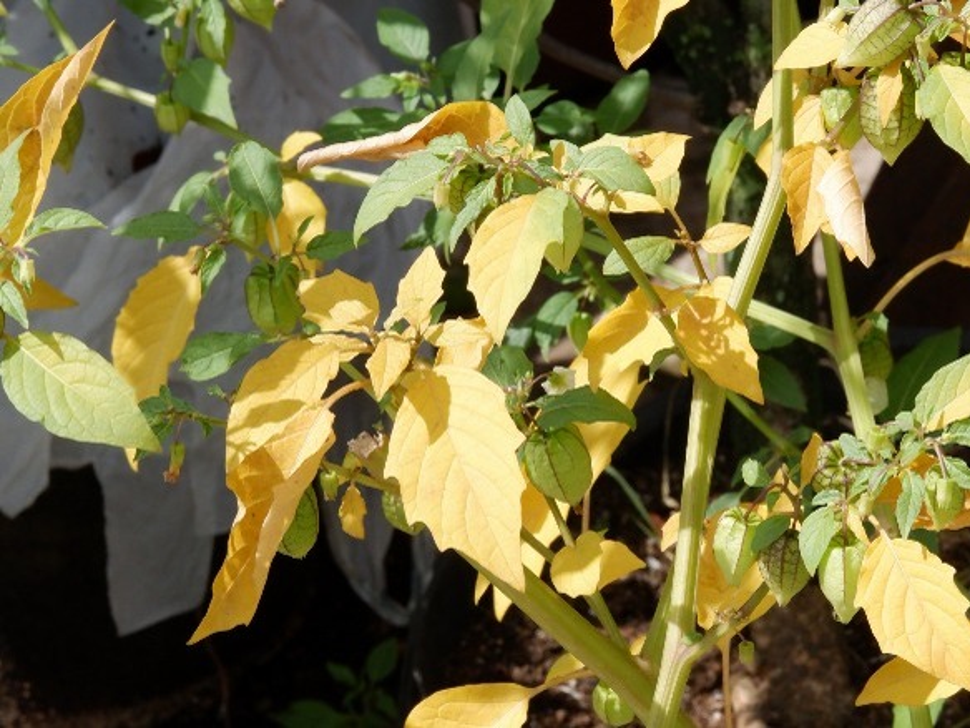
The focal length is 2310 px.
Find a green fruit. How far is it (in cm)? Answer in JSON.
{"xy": [891, 125], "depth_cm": 66.5}
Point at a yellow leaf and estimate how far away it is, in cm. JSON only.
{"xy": [264, 514], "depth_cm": 69.5}
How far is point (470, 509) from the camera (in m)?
0.655
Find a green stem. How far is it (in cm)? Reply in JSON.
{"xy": [846, 341], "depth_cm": 81.1}
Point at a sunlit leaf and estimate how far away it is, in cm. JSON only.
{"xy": [460, 466], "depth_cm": 65.9}
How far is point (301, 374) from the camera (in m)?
0.705
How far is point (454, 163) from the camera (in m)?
0.658
